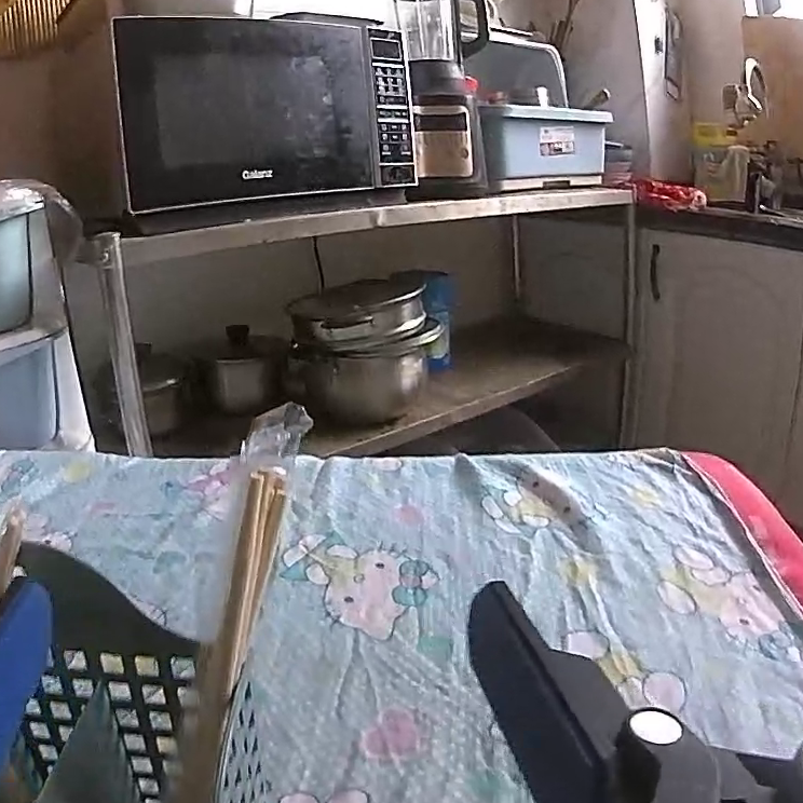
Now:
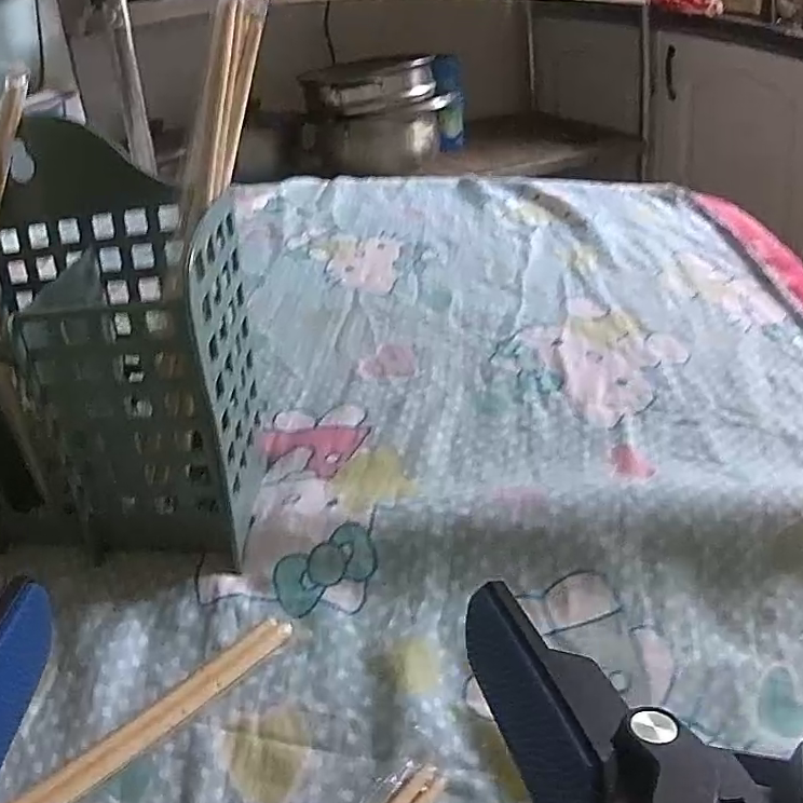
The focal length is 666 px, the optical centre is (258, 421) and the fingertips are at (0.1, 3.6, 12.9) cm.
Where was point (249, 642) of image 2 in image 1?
out of view
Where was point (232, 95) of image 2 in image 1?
[249, 568]
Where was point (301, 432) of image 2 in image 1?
out of view
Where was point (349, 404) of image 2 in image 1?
[351, 789]
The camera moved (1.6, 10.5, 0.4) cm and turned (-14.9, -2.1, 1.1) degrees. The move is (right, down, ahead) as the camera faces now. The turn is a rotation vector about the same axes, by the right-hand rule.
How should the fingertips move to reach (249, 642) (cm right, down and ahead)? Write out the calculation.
In image 1: out of view, so can't triangulate
Depth ≈ 21.2 cm
Right of the camera ≈ -0.3 cm
Down from the camera ≈ 7.3 cm
Offset = (right, down, depth) − fingertips = (-0.3, 7.3, 21.2) − (0.1, 3.6, 12.9) = (-0.4, 3.7, 8.3) cm
Between the fingers? no
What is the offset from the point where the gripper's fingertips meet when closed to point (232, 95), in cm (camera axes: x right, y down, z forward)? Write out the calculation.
In image 1: (249, 568)
Lens distortion: too large to triangulate
Depth ≈ 21.0 cm
Right of the camera ≈ -0.9 cm
Down from the camera ≈ -11.3 cm
Offset = (right, down, depth) − fingertips = (-0.9, -11.3, 21.0) − (0.1, 3.6, 12.9) = (-1.0, -14.9, 8.1) cm
Between the fingers? no
